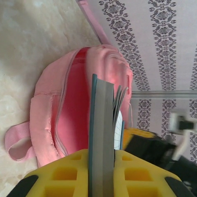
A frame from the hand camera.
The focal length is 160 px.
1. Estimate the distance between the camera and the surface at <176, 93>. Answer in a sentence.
Looking through the camera, the surface at <176, 93> is about 87.9 cm away.
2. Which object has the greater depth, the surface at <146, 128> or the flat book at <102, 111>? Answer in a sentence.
Of the pair the surface at <146, 128> and the flat book at <102, 111>, the one farther out is the surface at <146, 128>.
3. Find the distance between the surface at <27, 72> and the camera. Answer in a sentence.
In this image, the depth of the surface at <27, 72> is roughly 28.8 cm.
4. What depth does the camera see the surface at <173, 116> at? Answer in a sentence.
Looking through the camera, the surface at <173, 116> is about 25.1 cm away.
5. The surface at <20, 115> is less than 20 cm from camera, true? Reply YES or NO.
NO
